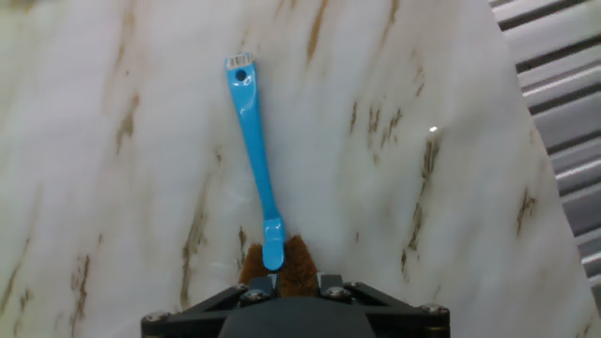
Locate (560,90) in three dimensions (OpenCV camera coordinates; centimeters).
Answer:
(20.8, -6.0, 34.5)

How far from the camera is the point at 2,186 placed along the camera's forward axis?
35.8 centimetres

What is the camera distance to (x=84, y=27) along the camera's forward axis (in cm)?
35.2

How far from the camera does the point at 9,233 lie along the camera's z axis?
14.02 inches

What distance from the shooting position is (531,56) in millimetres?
346

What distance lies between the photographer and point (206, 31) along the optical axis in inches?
13.69

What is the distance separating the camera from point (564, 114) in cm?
34.4

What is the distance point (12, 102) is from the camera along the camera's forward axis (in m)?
0.358

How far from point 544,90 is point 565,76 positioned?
21 mm

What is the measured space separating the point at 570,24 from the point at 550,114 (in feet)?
0.245

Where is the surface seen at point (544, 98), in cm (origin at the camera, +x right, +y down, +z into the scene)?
(19.5, -5.4, 34.5)

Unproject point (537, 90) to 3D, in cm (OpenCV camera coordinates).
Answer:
(19.0, -6.0, 34.5)

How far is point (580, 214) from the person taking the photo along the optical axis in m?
0.342

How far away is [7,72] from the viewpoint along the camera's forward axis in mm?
361
